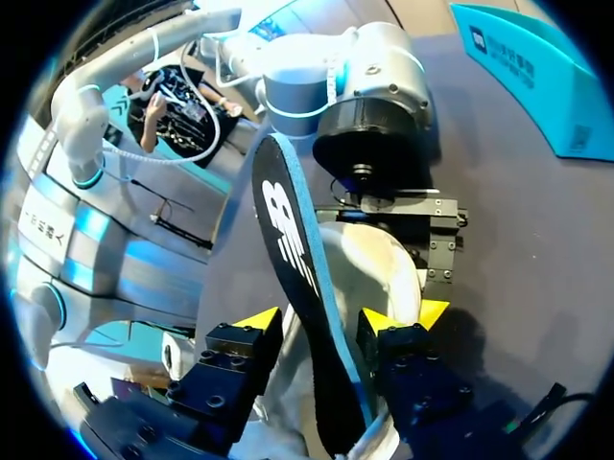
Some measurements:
1. distance from camera to the spot at pixel (463, 99)?
20.1 cm.
2. How much distance separates the camera from the spot at pixel (366, 325)?
9.5 cm.
3. The spot at pixel (232, 221) is how far from the spot at pixel (159, 216)?
80.7 cm.
4. What is the distance between the spot at pixel (216, 184) and the spot at pixel (366, 325), measured point to point?
255.4 cm.
5. Compared with the spot at pixel (212, 268), is the spot at pixel (272, 302) farther from the camera? True or false?
False.
6. Need depth of the spot at pixel (216, 184) from the camera.
218.8 cm.
7. What's the depth of the spot at pixel (232, 221) in this frame?
40.7 cm.
